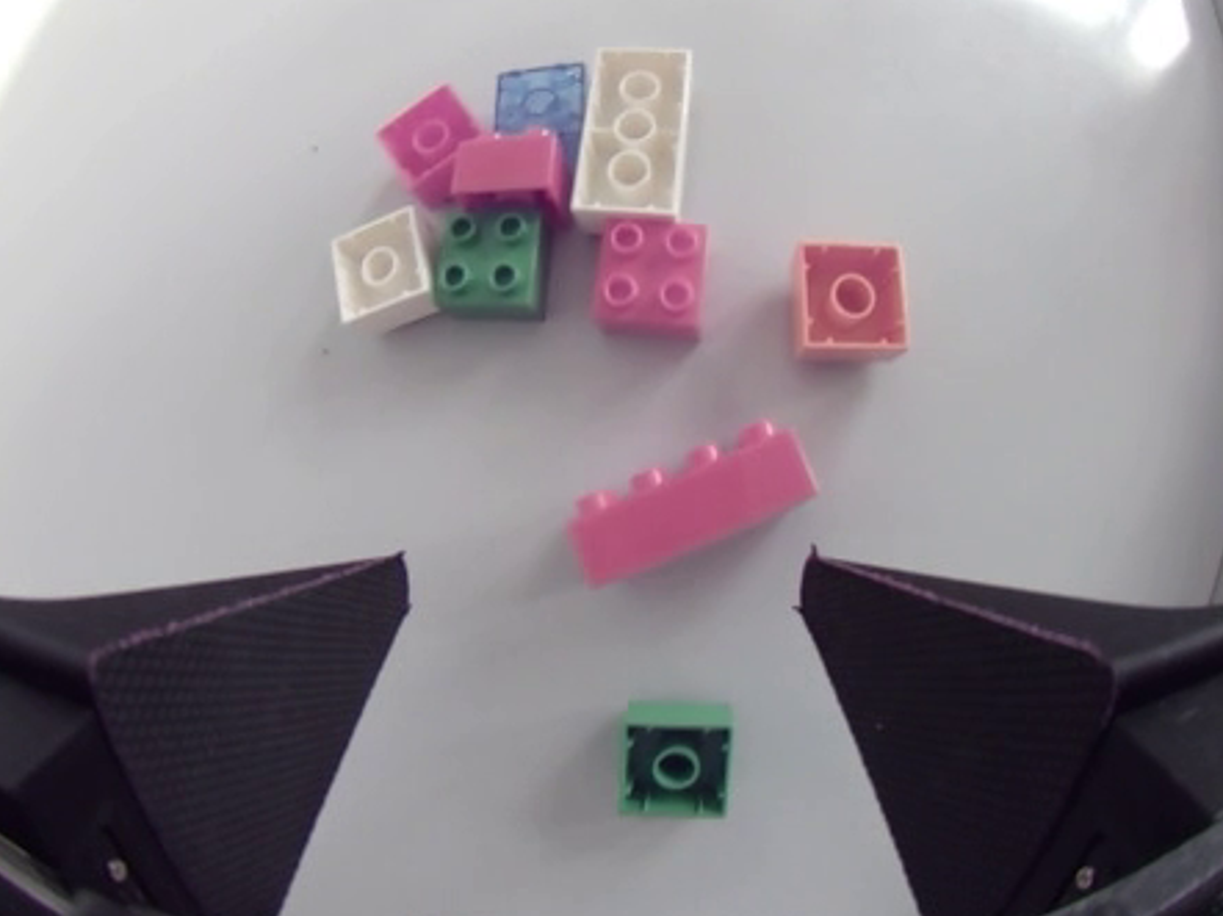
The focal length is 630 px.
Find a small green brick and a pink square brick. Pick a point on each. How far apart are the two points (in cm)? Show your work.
Small green brick: at (491, 247), depth ≈ 18.7 cm
Pink square brick: at (657, 250), depth ≈ 17.8 cm
Gap across the image ≈ 5.0 cm
Depth gap = 18.7 - 17.8 = 0.9 cm
Straight-line distance = √(gap across the image² + depth gap²) = √(5.0² + 0.9²) = 5.1 cm
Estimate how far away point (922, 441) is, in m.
0.18
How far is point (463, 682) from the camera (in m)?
0.19
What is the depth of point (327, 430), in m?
0.21
